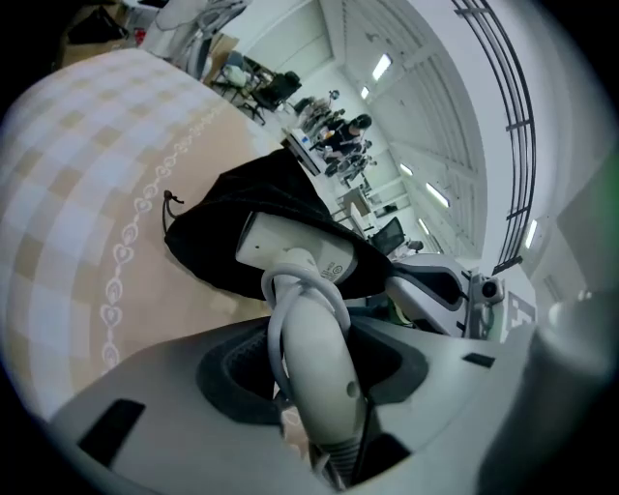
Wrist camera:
Need to know the nearer one: point [215, 135] or point [177, 246].
(A) point [177, 246]
(B) point [215, 135]

A

Need to know the nearer one: point [410, 138] or point [446, 263].
(A) point [410, 138]
(B) point [446, 263]

B

I'm wondering how far point [177, 246] is from point [198, 329].
(A) 1 in
(B) 2 in
(C) 3 in

C

